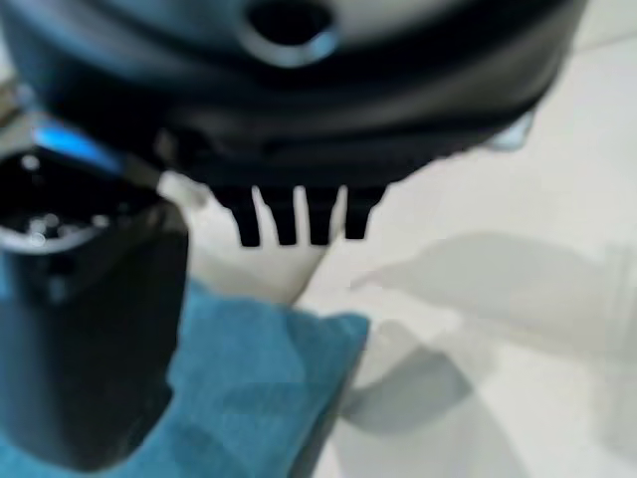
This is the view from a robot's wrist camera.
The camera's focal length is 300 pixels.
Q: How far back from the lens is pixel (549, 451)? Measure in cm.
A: 14.8
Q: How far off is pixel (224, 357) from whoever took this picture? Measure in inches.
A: 7.1
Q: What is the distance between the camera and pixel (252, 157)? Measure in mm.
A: 64
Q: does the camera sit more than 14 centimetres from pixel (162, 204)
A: No
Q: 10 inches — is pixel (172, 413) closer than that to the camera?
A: Yes
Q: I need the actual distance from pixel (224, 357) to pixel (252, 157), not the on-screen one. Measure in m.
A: 0.150
